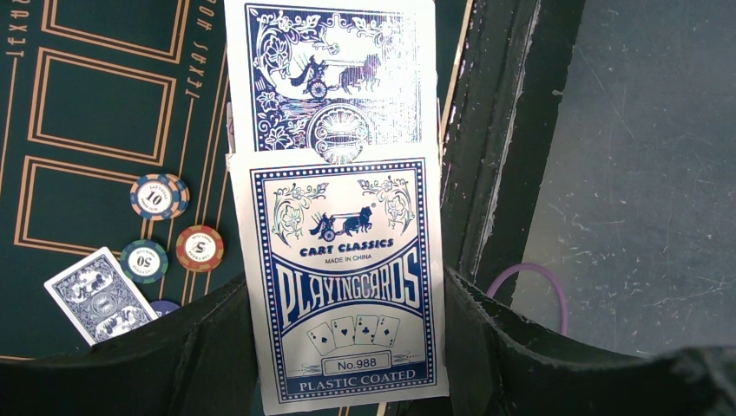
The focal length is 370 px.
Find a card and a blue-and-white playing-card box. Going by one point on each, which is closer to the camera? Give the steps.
Card: at (101, 301), depth ≈ 33.5 cm
Blue-and-white playing-card box: at (333, 162), depth ≈ 11.3 cm
Depths: 11.3 < 33.5
Closer to the camera: blue-and-white playing-card box
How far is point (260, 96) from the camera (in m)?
0.107
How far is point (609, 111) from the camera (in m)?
0.392
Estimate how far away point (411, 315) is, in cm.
12.3
